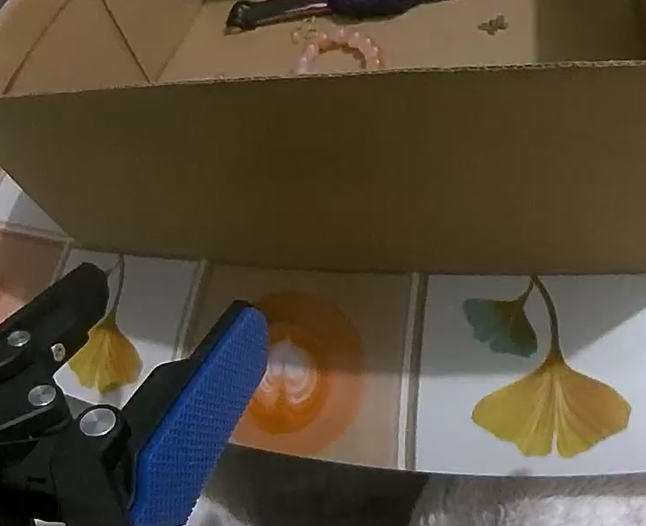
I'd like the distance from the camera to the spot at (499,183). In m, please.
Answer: 0.133 m
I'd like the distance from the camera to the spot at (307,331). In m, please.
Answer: 0.199 m
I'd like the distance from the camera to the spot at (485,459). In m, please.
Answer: 0.158 m
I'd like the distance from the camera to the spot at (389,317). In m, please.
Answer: 0.191 m
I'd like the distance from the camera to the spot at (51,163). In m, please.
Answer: 0.186 m
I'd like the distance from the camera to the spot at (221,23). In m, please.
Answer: 0.326 m
